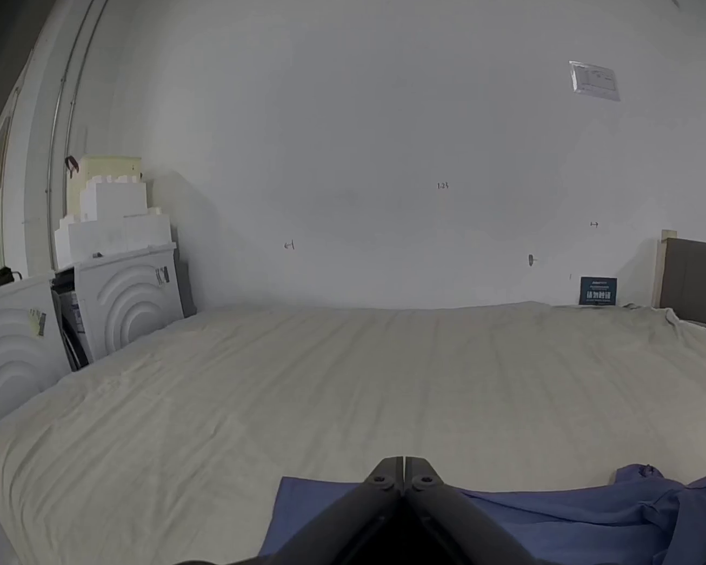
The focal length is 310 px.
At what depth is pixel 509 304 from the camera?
1.067 metres

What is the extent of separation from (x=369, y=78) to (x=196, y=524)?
139.9 centimetres

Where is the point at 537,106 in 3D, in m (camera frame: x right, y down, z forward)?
(0.668, -0.716, 0.925)

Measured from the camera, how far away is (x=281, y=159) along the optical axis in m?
1.248

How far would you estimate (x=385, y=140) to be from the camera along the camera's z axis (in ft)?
3.663

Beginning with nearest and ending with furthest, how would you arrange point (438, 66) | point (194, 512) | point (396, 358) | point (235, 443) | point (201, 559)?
point (201, 559) < point (194, 512) < point (235, 443) < point (396, 358) < point (438, 66)

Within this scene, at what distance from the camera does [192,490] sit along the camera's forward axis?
0.304 m

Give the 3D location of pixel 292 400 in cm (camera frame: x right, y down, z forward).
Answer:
(-11.4, 20.6, 51.7)

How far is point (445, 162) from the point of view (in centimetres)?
106.9

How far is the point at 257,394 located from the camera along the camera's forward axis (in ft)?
1.789

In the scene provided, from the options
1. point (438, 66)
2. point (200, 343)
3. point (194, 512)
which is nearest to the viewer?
point (194, 512)

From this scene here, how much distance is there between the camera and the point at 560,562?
152 mm

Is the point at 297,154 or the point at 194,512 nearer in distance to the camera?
the point at 194,512

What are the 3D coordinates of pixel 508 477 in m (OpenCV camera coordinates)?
(0.180, 0.231, 0.279)

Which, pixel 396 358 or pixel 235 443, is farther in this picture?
pixel 396 358

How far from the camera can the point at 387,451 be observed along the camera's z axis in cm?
36.2

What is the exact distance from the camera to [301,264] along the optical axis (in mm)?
1298

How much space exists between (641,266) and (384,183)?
44.33 inches

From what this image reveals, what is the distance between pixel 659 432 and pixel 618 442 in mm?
91

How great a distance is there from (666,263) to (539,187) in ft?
1.996

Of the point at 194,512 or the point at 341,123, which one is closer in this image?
the point at 194,512

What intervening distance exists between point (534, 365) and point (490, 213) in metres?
0.683

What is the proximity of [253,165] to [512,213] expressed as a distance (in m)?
1.100
